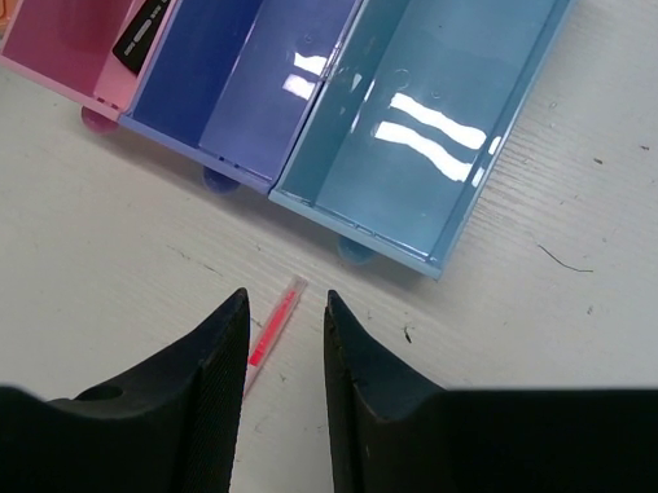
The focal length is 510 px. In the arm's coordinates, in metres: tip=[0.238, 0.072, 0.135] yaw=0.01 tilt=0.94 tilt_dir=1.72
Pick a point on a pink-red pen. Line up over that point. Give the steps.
Pink-red pen: at (268, 338)
Where the gripper would land: (339, 284)
Offset right in the image ≈ -0.038 m
Offset up in the image ≈ -0.030 m
Image right, in the arm's axes = (cos(yaw), sin(yaw)) = (cos(0.01), sin(0.01)) = (1.000, 0.010)
Image up, in the arm's axes = (-sin(yaw), cos(yaw)) = (-0.010, 1.000)
Move = offset right · image right + offset up · image up = -0.038 · (1.000, 0.010) + (-0.030) · (-0.010, 1.000) = (-0.038, -0.030) m
Goal = tip + move = (0.238, 0.072) + (-0.038, -0.030) = (0.200, 0.042) m
Distance to move = √((-0.038)² + (-0.030)²) = 0.048 m
Lined up before moving (within 0.02 m)? 0.048 ≥ 0.02, so no
